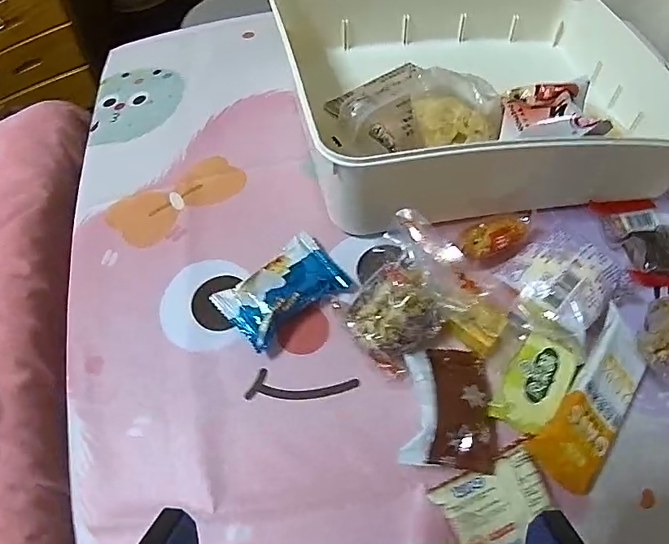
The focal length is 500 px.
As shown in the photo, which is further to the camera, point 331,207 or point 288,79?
point 288,79

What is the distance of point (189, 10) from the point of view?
146.7 cm

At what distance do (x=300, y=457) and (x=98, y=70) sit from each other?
138.5 centimetres

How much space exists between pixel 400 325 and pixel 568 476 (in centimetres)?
13.3

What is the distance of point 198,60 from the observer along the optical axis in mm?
473

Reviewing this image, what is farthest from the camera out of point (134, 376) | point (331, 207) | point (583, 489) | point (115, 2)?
point (115, 2)

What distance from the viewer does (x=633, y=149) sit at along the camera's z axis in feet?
0.977

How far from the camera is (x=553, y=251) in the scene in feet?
1.004

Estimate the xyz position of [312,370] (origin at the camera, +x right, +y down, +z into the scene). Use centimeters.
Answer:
(-1.4, 6.0, 30.1)

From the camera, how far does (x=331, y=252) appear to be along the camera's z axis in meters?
0.345

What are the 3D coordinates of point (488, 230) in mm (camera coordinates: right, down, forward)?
(101, -30, 324)

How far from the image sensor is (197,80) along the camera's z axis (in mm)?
454

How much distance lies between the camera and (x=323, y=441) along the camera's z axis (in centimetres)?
27.9

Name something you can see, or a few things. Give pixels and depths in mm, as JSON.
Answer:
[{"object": "orange packet", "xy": [574, 448], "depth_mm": 245}, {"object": "white packet", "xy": [493, 527], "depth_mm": 241}, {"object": "blue packet", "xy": [282, 289], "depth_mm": 304}, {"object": "cartoon-print cloth", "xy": [213, 452], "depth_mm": 277}, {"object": "brown chocolate bar", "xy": [453, 417], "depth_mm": 261}, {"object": "white storage bin", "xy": [522, 168], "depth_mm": 304}]

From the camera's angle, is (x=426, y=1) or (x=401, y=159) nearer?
(x=401, y=159)

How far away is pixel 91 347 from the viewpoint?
0.315 m

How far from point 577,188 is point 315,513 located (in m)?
0.287

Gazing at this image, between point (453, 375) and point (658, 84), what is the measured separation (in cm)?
32.9
